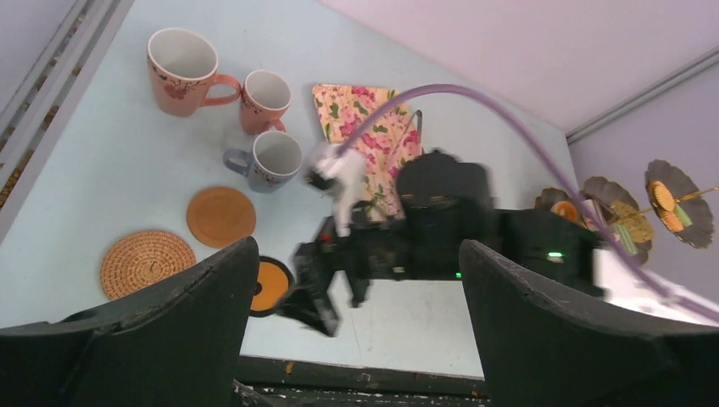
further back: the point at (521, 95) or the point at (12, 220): The point at (521, 95)
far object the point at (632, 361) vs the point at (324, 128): The point at (324, 128)
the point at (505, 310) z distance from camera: 10.1 centimetres
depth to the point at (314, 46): 71.8 centimetres
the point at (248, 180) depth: 52.3 centimetres
